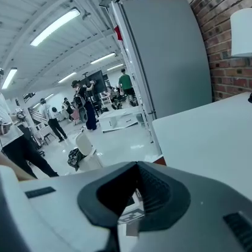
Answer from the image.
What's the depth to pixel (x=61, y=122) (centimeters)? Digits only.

407.6

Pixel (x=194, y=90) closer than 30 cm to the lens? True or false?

False

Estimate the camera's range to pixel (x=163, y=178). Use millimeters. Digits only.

68

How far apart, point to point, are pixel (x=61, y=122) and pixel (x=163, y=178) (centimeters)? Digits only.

510.4

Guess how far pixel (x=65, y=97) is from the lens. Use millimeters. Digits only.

3872

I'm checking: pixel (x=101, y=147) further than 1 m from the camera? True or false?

True

